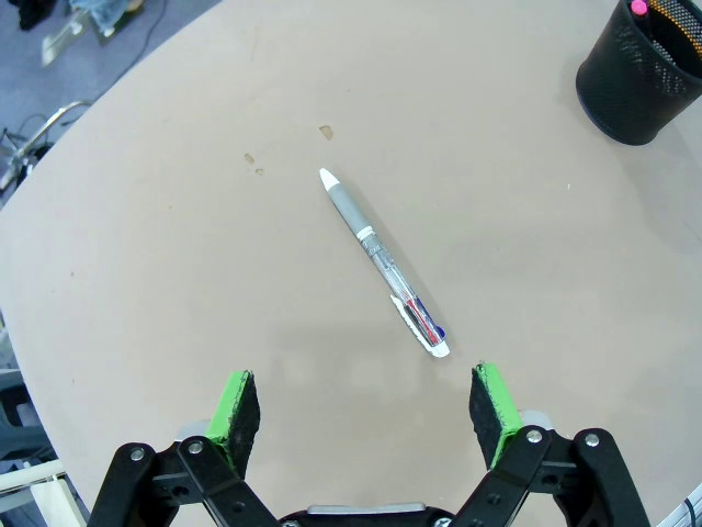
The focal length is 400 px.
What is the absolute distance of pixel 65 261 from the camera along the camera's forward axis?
28.4 cm

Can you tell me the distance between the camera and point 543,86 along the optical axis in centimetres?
24.5

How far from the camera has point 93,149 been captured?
292mm

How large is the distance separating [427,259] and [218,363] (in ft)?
0.506

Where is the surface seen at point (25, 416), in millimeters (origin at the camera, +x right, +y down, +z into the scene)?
(-1273, 577, 1097)

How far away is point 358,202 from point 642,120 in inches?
7.98

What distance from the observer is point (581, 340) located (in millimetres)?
223

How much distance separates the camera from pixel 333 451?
9.35 inches

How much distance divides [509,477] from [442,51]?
277 millimetres

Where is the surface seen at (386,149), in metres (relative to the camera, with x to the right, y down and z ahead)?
(0.024, -0.079, 0.255)

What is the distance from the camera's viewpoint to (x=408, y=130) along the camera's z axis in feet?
0.834

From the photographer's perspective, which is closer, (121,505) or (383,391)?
(121,505)

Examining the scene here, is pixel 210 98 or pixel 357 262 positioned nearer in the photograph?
pixel 357 262

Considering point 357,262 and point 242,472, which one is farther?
point 357,262

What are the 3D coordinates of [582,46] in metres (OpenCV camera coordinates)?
(0.186, -0.178, 0.244)

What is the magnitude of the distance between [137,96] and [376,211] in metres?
0.237

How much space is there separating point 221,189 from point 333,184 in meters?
0.084

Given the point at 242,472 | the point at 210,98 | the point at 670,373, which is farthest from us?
the point at 210,98

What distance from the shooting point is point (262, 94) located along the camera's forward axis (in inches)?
10.73

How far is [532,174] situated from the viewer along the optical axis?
0.239 metres

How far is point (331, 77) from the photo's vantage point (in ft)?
0.875

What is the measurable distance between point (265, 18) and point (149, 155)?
5.88 inches

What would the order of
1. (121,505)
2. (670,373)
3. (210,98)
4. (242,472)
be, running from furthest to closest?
(210,98), (670,373), (242,472), (121,505)
